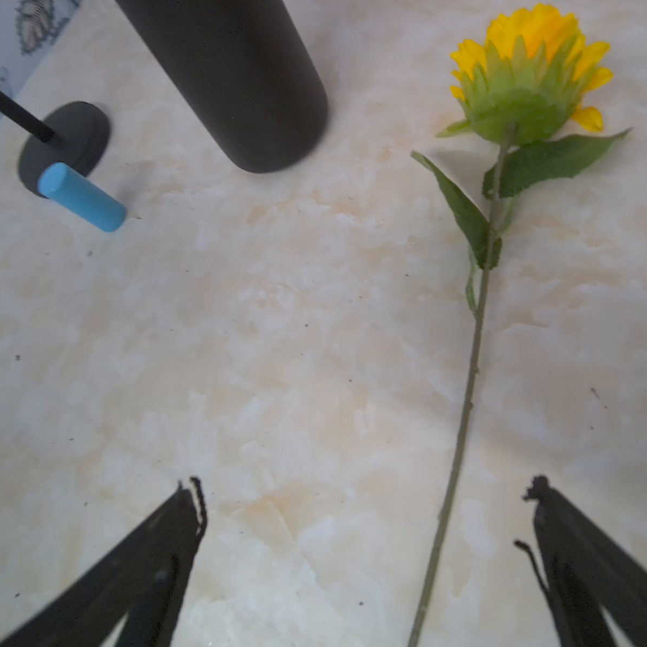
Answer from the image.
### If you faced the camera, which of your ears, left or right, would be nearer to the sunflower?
Left

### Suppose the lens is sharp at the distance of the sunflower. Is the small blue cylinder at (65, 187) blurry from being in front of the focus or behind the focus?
Behind the focus

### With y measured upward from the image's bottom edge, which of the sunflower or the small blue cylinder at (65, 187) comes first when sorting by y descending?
The sunflower

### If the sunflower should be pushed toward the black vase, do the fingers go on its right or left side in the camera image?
Right

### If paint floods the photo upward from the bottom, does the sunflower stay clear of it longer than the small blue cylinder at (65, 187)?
Yes

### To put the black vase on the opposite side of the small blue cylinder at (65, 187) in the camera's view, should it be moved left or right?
Left

